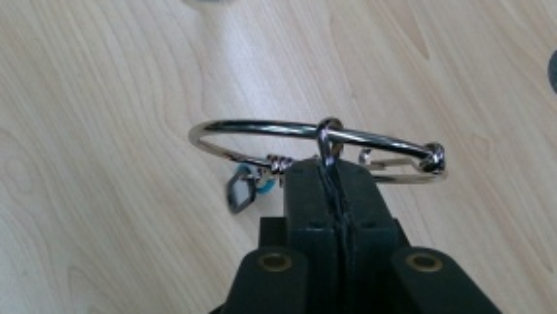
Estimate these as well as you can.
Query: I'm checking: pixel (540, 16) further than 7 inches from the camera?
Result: Yes
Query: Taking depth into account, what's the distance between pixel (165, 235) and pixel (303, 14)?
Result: 7 inches
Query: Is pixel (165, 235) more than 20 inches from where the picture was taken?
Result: No
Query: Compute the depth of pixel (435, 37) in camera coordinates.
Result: 12 inches
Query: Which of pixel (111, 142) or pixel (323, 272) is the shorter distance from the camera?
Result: Pixel (323, 272)
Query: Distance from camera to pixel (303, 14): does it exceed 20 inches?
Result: No
